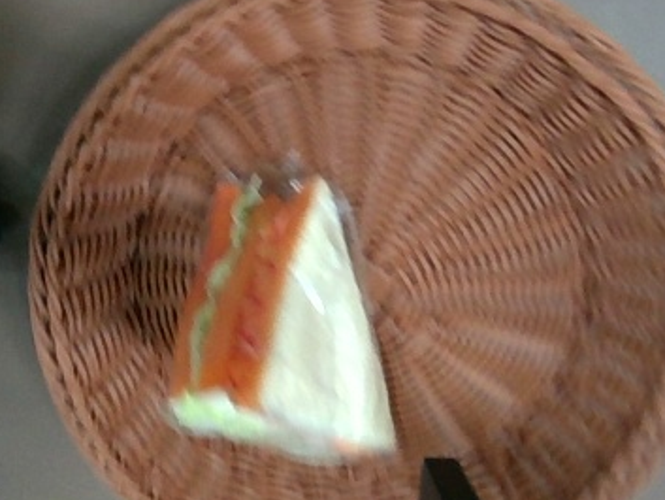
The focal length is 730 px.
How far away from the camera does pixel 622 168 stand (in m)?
0.320

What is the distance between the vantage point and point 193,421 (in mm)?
251

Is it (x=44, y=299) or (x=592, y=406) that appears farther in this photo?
(x=592, y=406)

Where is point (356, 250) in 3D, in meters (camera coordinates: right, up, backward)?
(0.011, 0.000, -0.351)

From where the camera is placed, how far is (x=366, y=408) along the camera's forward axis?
0.309m

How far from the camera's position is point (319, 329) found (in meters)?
0.283

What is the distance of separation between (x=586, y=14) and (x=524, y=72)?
47 millimetres

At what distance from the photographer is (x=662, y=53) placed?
0.340 m

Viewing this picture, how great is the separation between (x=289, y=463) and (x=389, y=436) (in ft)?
0.229

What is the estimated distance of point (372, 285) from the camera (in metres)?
0.359

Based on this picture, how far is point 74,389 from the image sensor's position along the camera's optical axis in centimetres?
32.7

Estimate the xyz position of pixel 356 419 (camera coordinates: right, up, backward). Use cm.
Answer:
(0.9, -6.9, -30.4)

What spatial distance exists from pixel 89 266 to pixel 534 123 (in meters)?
0.213

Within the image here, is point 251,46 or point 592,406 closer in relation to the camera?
point 251,46

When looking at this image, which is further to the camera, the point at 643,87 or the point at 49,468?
the point at 49,468

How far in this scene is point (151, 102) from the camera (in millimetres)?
310

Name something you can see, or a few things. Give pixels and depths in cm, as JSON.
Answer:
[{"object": "basket", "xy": [543, 150], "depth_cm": 34.1}]

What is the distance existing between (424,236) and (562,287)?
69mm
